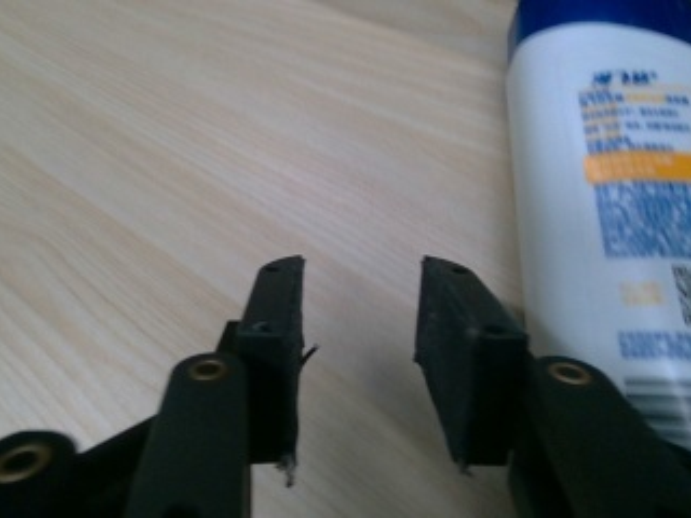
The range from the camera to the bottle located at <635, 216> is 101 mm.
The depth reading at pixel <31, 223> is 162 mm.
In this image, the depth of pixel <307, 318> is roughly 137 mm.
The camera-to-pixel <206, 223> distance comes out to 154 mm.
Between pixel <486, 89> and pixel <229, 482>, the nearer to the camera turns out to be pixel <229, 482>.
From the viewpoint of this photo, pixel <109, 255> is 153 mm away.
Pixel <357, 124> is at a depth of 164 mm.
